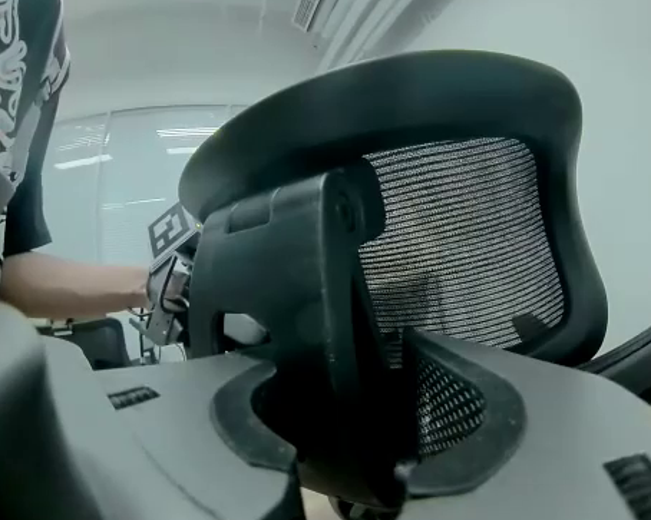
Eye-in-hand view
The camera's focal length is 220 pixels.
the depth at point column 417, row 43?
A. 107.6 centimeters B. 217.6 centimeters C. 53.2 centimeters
A
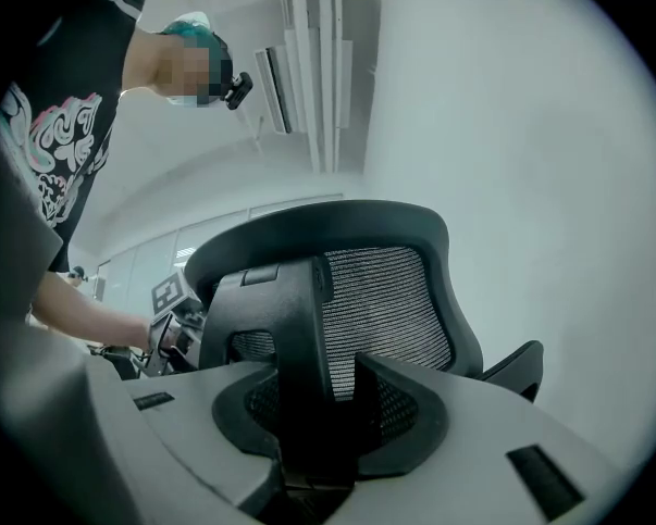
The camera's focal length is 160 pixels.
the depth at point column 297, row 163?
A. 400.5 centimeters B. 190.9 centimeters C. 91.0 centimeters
B
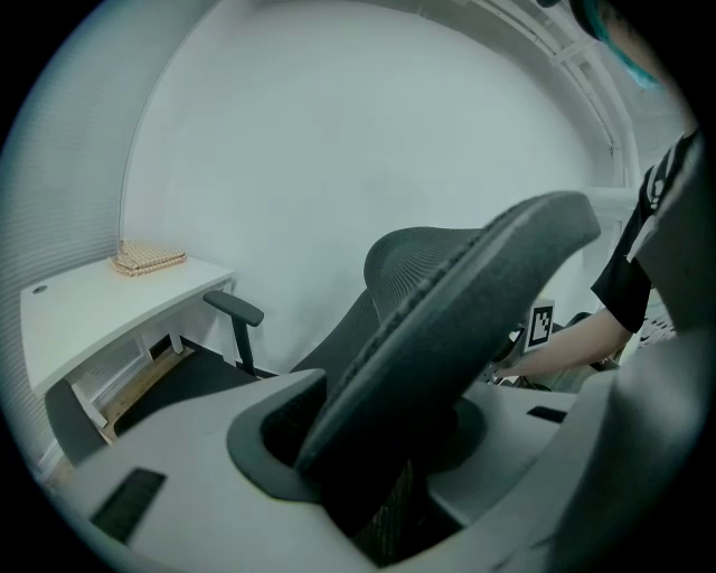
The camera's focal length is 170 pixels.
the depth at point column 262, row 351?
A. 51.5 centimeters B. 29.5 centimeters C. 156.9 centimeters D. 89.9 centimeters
D
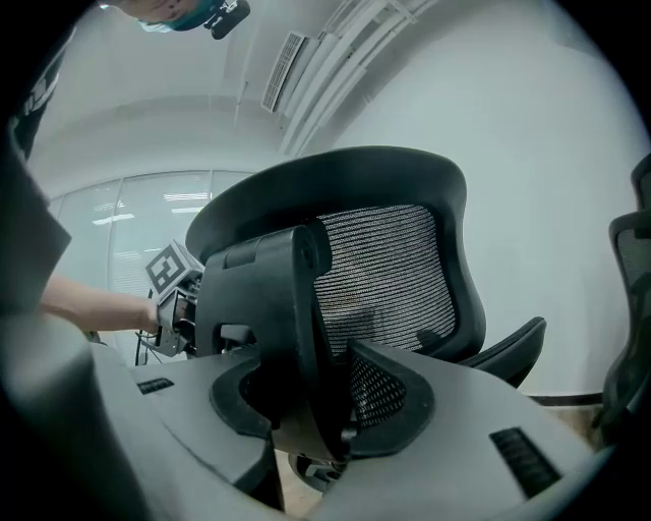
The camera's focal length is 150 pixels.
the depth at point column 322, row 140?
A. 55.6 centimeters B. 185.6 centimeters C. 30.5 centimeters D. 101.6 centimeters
B
